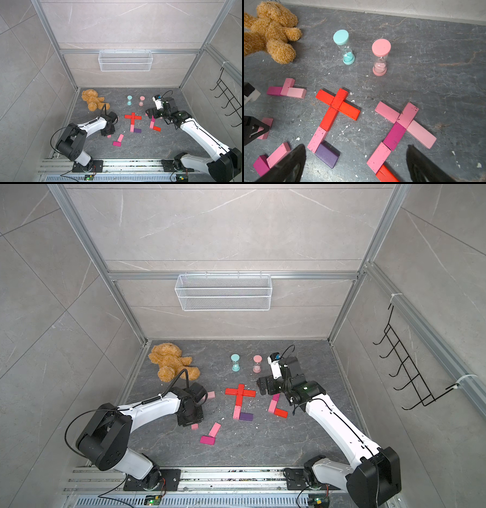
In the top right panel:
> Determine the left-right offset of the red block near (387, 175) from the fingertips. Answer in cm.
Just about 6.7 cm to the right.
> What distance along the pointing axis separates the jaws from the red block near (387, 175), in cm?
6.6 cm ahead.
